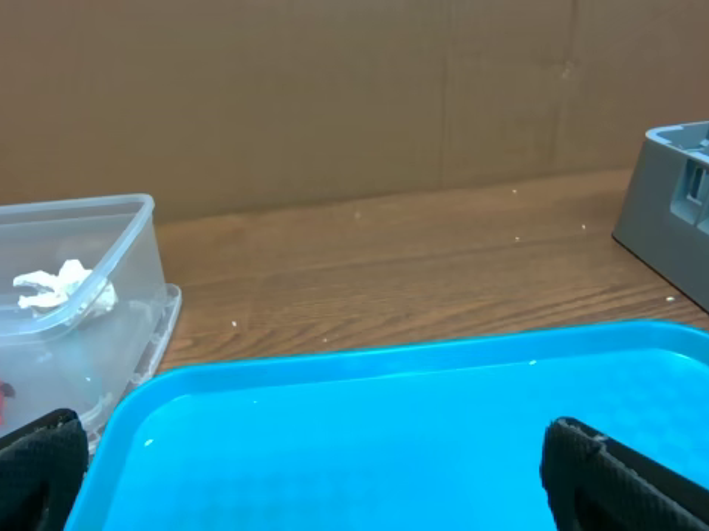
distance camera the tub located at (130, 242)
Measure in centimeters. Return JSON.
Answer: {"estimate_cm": 31.7}
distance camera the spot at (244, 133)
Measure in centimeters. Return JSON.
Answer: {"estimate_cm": 55.5}
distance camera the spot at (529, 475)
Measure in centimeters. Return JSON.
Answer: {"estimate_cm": 27.0}
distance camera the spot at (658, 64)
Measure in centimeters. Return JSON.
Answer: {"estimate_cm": 59.0}
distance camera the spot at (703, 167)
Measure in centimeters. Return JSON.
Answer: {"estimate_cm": 39.1}
